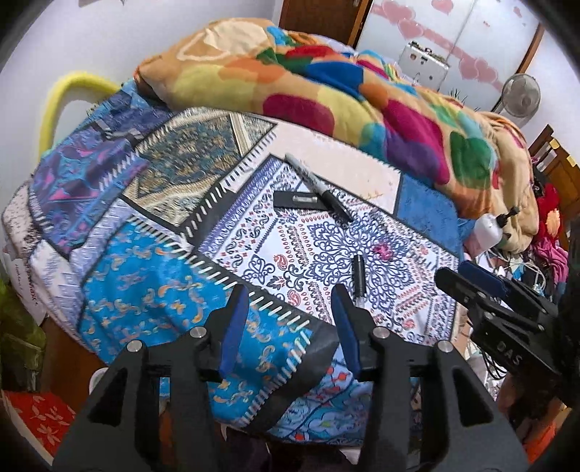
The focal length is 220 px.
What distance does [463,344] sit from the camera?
28.2 centimetres

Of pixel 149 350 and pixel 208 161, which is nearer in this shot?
pixel 149 350

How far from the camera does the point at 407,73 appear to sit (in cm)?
115.6

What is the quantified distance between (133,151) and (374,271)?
0.391 meters

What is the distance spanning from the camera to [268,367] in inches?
7.27

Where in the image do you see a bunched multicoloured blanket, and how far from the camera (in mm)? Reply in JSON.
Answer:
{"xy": [325, 94], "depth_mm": 365}

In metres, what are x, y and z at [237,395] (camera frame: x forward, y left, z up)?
(0.202, 0.061, -0.185)

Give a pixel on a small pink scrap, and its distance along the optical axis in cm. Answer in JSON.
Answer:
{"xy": [385, 250], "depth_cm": 25.9}

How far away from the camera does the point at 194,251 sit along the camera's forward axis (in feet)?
0.723

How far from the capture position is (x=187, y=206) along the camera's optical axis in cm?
24.6

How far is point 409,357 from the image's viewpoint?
0.212 ft

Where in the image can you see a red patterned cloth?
(39, 417)

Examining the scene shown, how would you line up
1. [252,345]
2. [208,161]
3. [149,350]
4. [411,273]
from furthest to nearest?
1. [208,161]
2. [411,273]
3. [252,345]
4. [149,350]

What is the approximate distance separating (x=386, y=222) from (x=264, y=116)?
29.6 centimetres

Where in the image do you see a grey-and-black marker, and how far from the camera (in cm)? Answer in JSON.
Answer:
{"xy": [318, 187], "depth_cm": 27.4}

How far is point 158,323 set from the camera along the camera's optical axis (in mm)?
194

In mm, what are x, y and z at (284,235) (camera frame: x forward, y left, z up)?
(248, 6, -1)

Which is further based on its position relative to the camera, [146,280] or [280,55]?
[280,55]

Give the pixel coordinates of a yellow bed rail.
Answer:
(56, 97)

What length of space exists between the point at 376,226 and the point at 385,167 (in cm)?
12.8

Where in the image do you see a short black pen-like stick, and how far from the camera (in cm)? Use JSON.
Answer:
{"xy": [358, 269], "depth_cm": 23.3}

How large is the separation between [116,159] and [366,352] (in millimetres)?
379

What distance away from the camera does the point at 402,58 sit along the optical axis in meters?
1.089
